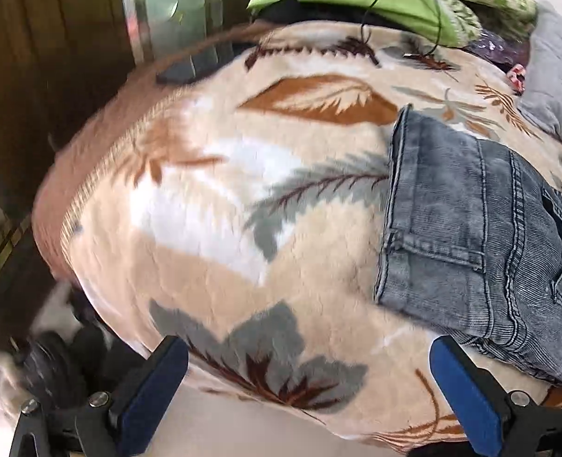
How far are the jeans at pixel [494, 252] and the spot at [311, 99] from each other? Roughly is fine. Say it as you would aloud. eight inches
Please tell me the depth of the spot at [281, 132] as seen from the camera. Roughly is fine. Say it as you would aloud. nine inches
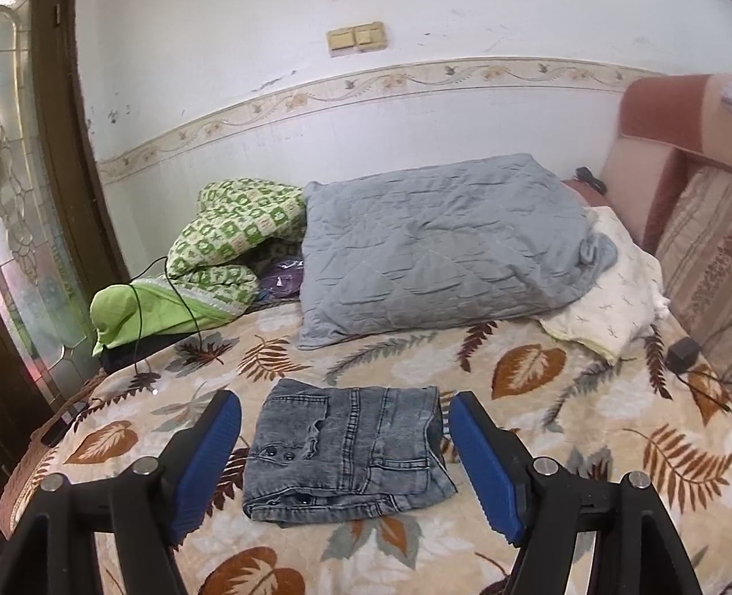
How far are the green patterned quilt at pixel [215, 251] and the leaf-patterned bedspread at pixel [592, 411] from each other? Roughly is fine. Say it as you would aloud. thirty-two inches
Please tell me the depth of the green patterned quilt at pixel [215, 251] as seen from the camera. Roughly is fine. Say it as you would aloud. thirty inches
